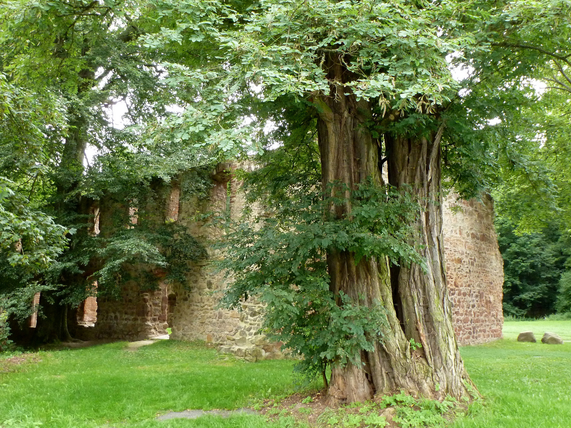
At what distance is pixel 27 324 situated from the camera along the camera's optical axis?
44.4 ft

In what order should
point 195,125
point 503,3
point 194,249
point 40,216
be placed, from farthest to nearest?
point 194,249
point 40,216
point 503,3
point 195,125

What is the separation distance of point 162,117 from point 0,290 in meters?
6.00

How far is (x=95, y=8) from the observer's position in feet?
20.4

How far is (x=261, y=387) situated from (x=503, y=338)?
37.3ft

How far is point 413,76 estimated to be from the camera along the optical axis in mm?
4630

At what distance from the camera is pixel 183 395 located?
6.35 m

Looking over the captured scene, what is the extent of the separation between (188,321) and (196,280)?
1114 millimetres

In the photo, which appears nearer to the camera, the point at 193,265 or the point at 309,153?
the point at 309,153

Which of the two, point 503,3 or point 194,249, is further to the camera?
point 194,249

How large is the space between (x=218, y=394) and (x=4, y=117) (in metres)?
4.62

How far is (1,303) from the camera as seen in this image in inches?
421

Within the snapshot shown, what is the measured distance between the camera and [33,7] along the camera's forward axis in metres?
5.31

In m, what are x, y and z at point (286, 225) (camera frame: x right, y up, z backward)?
(0.01, -0.15, -6.02)

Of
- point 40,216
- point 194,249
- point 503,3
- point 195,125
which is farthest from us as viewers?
point 194,249

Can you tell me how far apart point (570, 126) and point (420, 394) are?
8.54 meters

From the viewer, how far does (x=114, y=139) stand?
39.9 feet

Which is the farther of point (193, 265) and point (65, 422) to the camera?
point (193, 265)

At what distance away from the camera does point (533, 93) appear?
642cm

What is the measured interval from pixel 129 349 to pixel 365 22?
34.8 ft

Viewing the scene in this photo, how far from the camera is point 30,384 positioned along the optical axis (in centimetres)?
706

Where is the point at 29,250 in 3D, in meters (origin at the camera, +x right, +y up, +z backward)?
(-3.65, -0.52, -6.83)

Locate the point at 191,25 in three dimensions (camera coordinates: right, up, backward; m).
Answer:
(-0.97, 1.96, -4.93)
